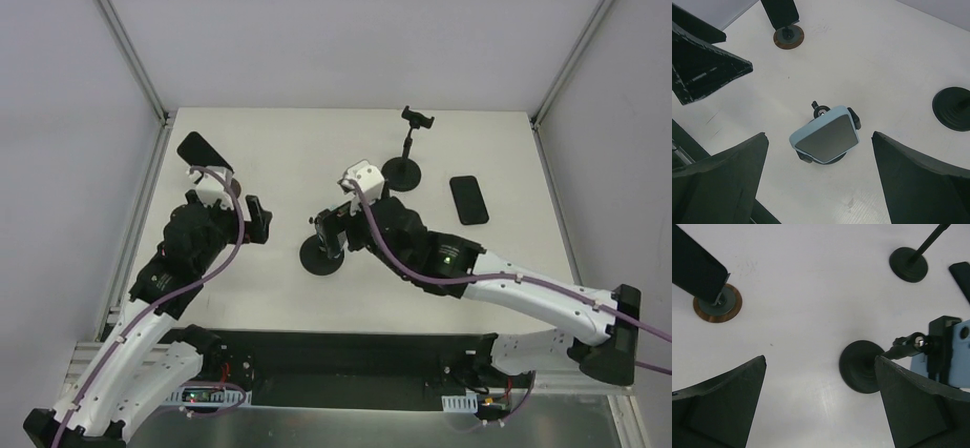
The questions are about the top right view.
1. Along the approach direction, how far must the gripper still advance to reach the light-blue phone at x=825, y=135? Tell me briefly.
3.6 cm ahead.
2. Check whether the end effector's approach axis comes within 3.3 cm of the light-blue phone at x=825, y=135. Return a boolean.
false
